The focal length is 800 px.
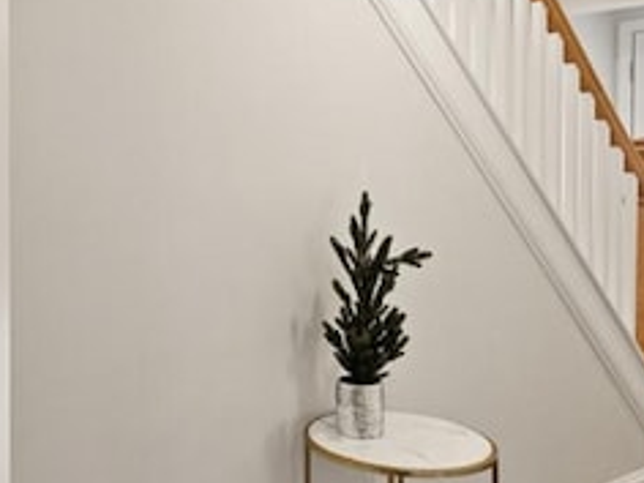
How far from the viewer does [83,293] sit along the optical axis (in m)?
1.55

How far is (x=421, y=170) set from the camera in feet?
7.59

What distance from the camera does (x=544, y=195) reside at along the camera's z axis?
2.73 meters

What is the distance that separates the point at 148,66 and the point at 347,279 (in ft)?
2.58

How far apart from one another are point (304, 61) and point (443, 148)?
584 mm

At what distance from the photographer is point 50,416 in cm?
153

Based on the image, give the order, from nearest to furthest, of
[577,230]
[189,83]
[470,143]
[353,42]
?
1. [189,83]
2. [353,42]
3. [470,143]
4. [577,230]

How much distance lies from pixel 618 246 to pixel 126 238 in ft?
7.10

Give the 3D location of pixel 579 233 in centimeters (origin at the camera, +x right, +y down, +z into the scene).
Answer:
(83, -5, 307)

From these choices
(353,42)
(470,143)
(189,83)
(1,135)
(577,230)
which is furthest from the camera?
(577,230)

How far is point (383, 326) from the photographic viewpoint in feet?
6.41

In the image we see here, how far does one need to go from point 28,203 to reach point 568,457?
2.12 m

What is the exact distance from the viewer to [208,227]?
69.6 inches

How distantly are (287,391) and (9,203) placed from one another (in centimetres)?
85

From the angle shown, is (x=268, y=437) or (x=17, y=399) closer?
(x=17, y=399)

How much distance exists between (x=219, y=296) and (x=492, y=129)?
44.2 inches

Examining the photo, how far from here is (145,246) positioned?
5.41ft

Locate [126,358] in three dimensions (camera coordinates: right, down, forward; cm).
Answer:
(-40, 24, 164)

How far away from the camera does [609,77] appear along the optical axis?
5.68m

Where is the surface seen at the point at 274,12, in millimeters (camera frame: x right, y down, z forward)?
(-114, -543, 1880)

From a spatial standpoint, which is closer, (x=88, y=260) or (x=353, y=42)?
(x=88, y=260)

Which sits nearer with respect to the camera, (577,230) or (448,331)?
(448,331)

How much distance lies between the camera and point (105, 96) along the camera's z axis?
155cm
